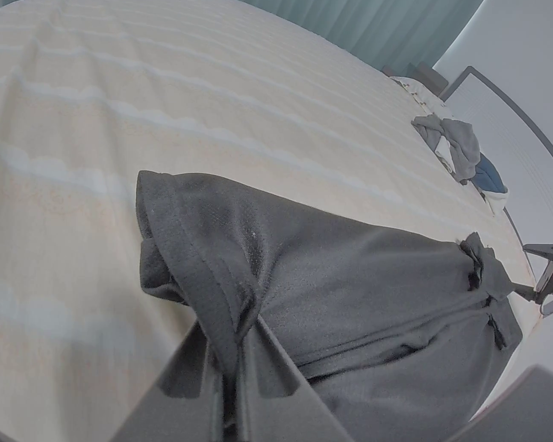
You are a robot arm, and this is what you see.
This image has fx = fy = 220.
Operator: Depth of the spot at pixel (104,20) from the viewer? I need it in centimeters.
Robot: The spot at pixel (104,20) has a depth from the camera of 18.3 cm.
Operator: Which is nearer to the camera, would you say: the spot at pixel (49,320) or the spot at pixel (217,126)?
Robot: The nearer to the camera, of the spot at pixel (49,320) and the spot at pixel (217,126), is the spot at pixel (49,320).
Operator: Estimate the camera's range to the spot at pixel (386,234). I need it in centimeters.
Robot: The z-distance from the camera to the spot at pixel (386,234) is 21.1 cm.
Operator: Along the viewing direction, how far away is the spot at pixel (66,285)? I need it in centimeters.
Robot: Relative to the camera, the spot at pixel (66,285) sits at a depth of 6.7 cm.
Operator: Looking at this photo, what's the depth of the spot at pixel (256,198)? I need it in centimeters.
Robot: The spot at pixel (256,198) is at a depth of 14.5 cm.
Operator: So how far away from us is the spot at pixel (212,169) in this picture? I need it in centimeters.
Robot: The spot at pixel (212,169) has a depth from the camera of 14.3 cm.
